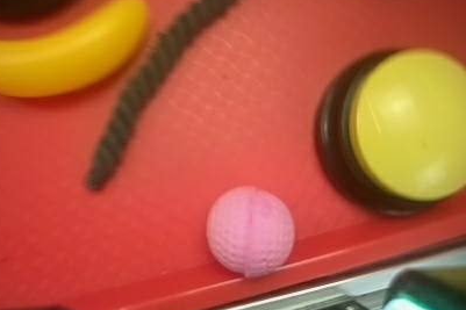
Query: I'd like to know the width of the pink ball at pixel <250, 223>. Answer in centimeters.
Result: around 4.0 centimeters
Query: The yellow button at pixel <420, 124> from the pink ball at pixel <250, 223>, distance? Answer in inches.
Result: around 3.5 inches
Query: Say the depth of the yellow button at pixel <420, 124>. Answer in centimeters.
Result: around 16.9 centimeters
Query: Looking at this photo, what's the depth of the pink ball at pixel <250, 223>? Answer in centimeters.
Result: around 16.7 centimeters
